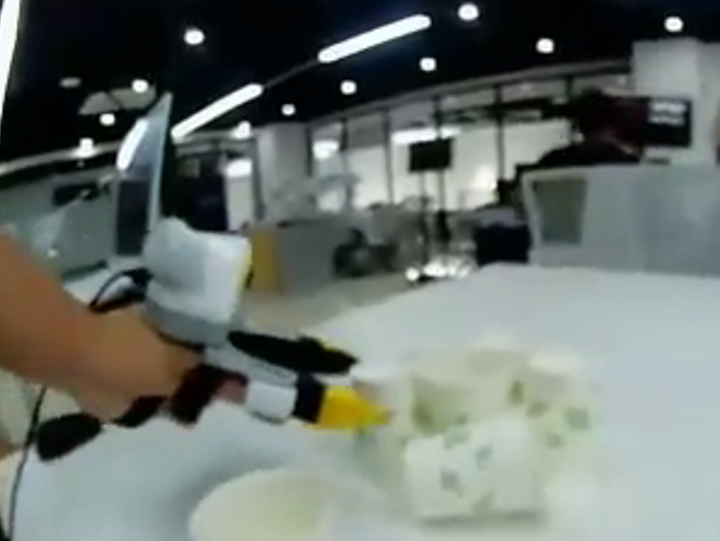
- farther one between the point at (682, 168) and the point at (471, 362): point at (682, 168)
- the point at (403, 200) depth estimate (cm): 591.1
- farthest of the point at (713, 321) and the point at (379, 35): point at (379, 35)
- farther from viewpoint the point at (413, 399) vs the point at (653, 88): point at (653, 88)
